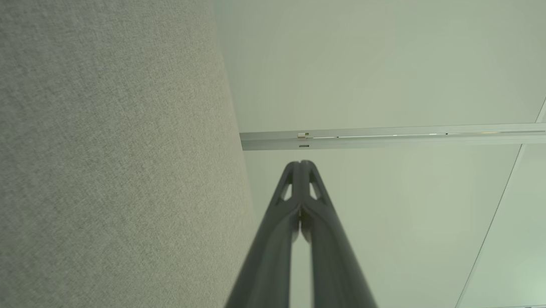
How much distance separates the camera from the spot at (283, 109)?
roughly 78 cm
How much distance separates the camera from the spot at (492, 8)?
roughly 55 cm
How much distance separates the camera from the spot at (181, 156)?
roughly 27 cm
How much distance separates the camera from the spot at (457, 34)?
roughly 60 cm
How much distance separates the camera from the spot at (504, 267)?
roughly 97 cm
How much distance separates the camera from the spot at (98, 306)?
roughly 17 cm
